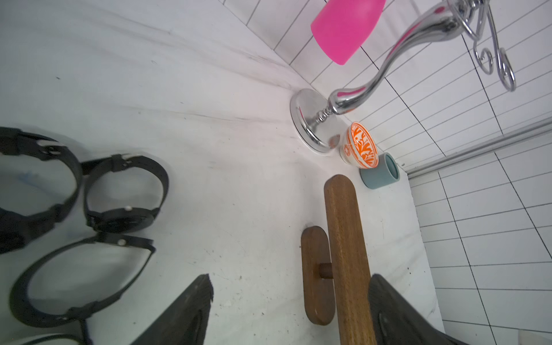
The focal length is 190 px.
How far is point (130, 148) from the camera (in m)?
0.204
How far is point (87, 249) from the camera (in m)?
0.161
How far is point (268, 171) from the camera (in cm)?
32.0
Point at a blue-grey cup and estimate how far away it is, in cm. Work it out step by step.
Pixel: (384, 175)
Edges: (362, 181), (396, 164)
Span in the image = sqrt((396 - 362)**2 + (181 - 164)**2) = 38 px
Actual span ~ 10.2 cm
Distance from the camera = focal length * actual span / span in the image = 190 * 10.2 / 38 = 51.0 cm
